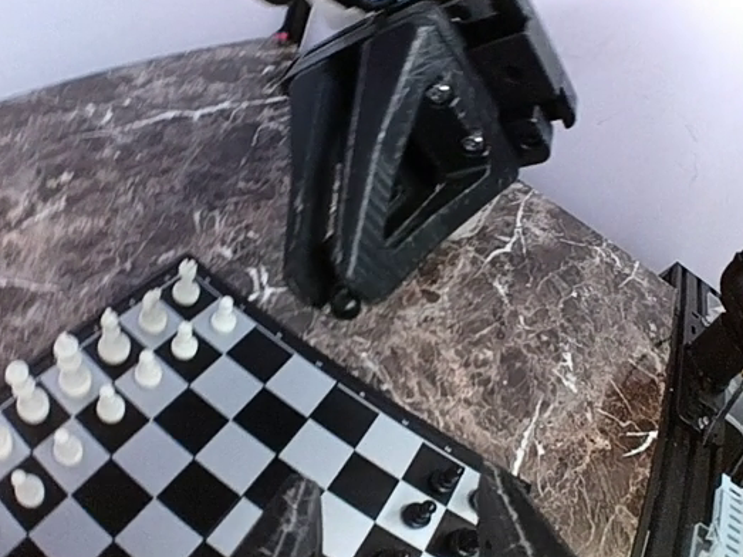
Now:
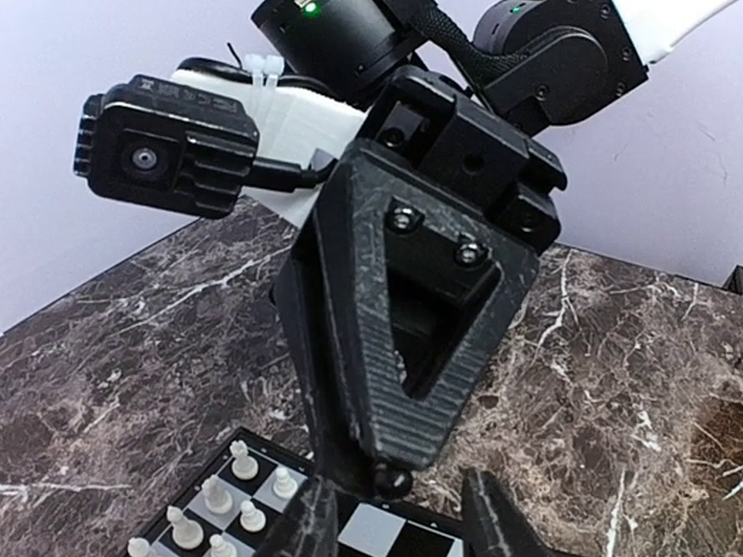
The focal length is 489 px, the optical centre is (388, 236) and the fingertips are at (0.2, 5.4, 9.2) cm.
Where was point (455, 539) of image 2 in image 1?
[380, 413]
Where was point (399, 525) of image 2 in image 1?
[328, 386]
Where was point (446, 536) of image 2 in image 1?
[372, 408]
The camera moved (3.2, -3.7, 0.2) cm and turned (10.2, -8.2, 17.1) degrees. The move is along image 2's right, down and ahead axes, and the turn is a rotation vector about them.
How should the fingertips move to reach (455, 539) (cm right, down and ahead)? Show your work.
Match in image 1: (380, 413)
Lens distortion: too large to triangulate
Depth by eye ≈ 25.6 cm
Right of the camera ≈ 4.1 cm
Down from the camera ≈ 18.4 cm
From the fingertips = (right, down, depth) − fingertips = (4.1, 18.4, 25.6) − (0.2, 5.4, 9.2) = (3.9, 13.0, 16.4) cm
Between the fingers? no
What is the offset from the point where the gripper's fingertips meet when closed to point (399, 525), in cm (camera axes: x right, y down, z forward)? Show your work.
Match in image 1: (328, 386)
Lens distortion: large, but it mostly cancels out here
With the camera's turn undone = (328, 386) rotated by (-10.2, 8.2, -17.1) degrees = (459, 488)
Shift in x = 459 − 399 = 60 px
Pixels from centre = 459 − 388 = 71 px
Depth = (focal length × move right − pixels from centre × move ahead) ÷ shift = (489 × 3.2 − 71 × 0.2) ÷ 60 = (1564.8 − 14.2) ÷ 60 = 1550.6 ÷ 60 = 25.8 cm
Right of the camera ≈ 0.7 cm
Down from the camera ≈ 17.3 cm
From the fingertips = (right, down, depth) − fingertips = (0.7, 17.3, 25.8) − (0.2, 5.4, 9.2) = (0.5, 11.9, 16.6) cm
Between the fingers? no
